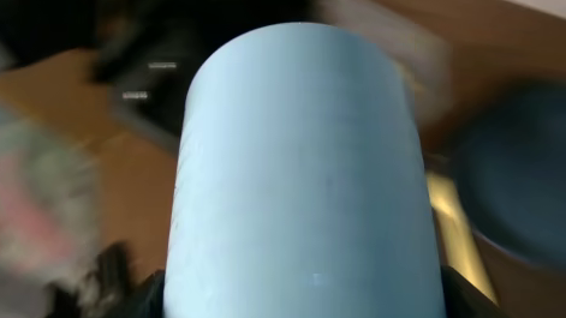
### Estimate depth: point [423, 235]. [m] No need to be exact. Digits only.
0.09

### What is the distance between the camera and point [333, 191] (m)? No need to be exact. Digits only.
0.08

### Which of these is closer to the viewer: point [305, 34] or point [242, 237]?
point [242, 237]

